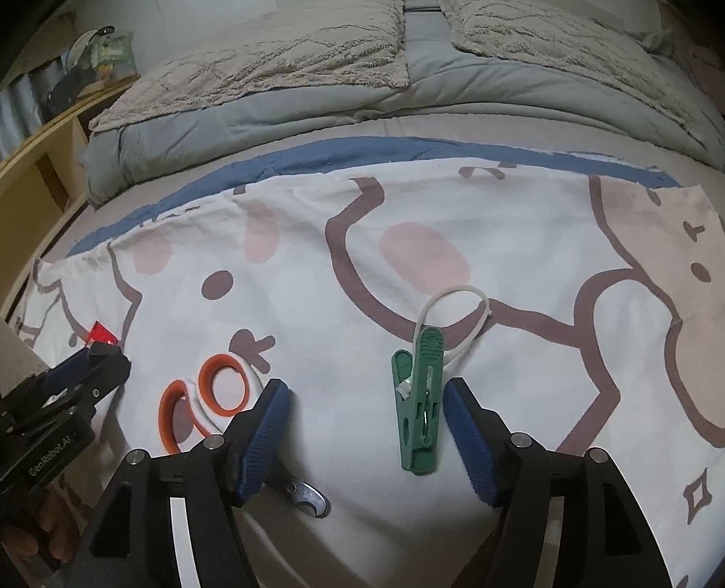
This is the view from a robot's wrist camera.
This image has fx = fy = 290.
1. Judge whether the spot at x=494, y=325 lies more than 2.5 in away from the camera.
yes
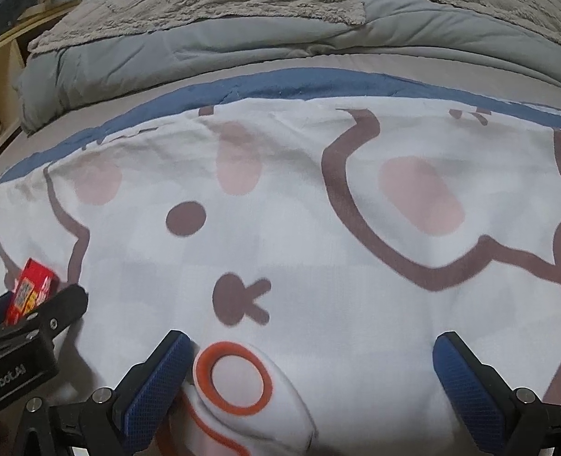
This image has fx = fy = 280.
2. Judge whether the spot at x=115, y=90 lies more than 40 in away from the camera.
no
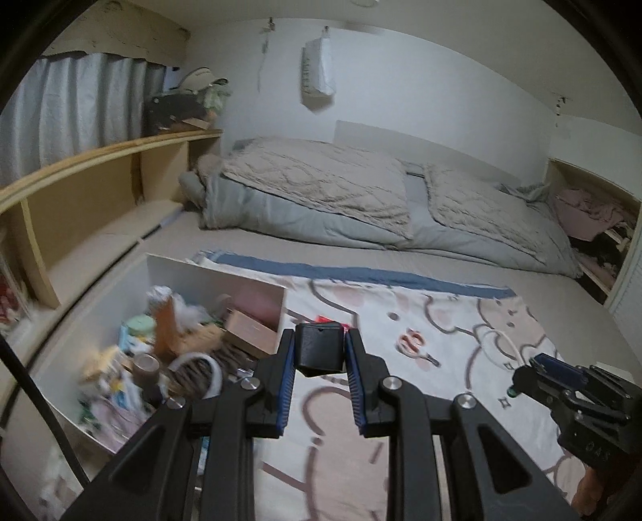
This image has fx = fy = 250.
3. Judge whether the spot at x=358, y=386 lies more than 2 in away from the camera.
yes
